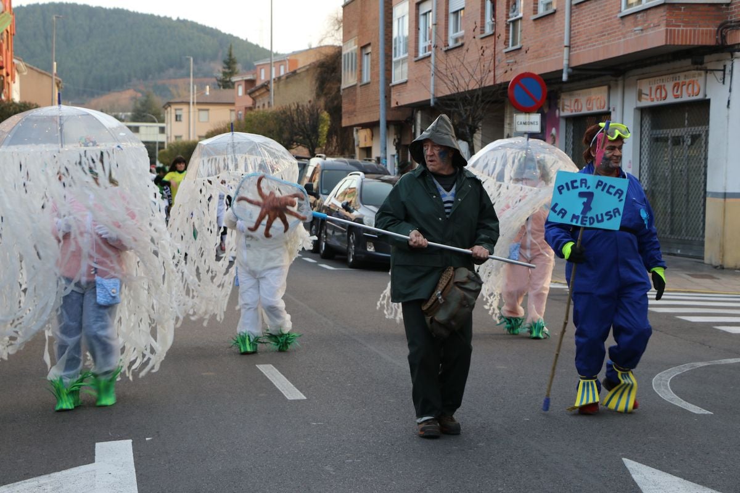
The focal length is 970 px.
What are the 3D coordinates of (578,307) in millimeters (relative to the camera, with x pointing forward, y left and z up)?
(6469, -1387, -409)

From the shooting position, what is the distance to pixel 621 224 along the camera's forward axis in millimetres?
6352

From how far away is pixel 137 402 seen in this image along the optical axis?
6871 millimetres

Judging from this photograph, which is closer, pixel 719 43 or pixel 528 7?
pixel 719 43

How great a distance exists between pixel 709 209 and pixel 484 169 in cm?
921

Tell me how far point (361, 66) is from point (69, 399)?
33.2 metres

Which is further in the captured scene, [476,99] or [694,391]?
[476,99]

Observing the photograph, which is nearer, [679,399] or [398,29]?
[679,399]

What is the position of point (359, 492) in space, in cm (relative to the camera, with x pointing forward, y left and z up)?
(478, 5, -121)

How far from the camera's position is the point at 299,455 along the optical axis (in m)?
5.43

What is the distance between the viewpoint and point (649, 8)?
698 inches

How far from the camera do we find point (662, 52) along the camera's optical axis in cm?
1833

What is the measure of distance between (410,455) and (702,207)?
1490 centimetres

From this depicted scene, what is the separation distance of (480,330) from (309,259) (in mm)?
9875

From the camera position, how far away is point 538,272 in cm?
995

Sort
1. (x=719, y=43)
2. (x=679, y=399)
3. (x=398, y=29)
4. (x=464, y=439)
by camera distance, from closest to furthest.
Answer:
1. (x=464, y=439)
2. (x=679, y=399)
3. (x=719, y=43)
4. (x=398, y=29)

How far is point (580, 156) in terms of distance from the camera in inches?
932

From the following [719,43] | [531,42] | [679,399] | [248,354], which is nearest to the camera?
[679,399]

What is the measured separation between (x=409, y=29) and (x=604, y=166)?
27194 millimetres

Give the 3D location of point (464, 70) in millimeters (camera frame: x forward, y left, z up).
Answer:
(27203, -2636, 4935)

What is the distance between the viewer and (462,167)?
6082mm

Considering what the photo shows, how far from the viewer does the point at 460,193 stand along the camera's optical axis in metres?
5.91

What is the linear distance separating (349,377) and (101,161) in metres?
2.61
